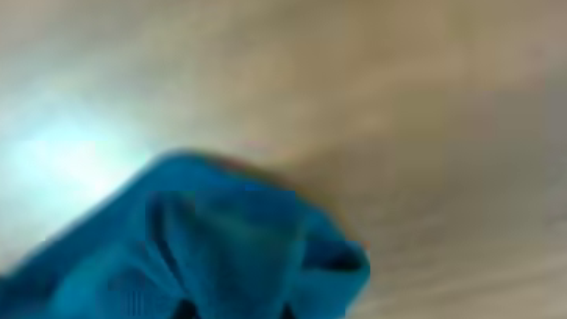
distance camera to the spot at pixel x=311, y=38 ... 15 inches
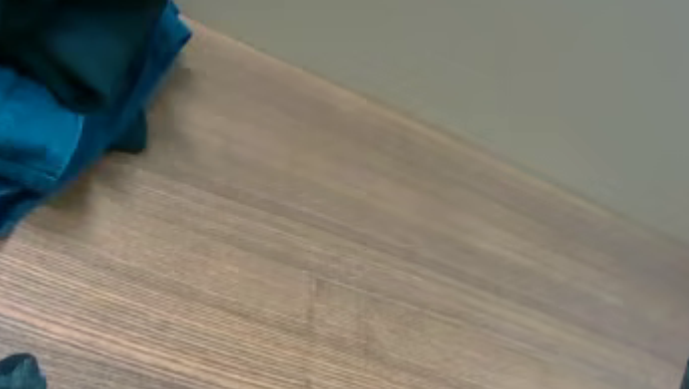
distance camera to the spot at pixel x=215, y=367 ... 12 inches
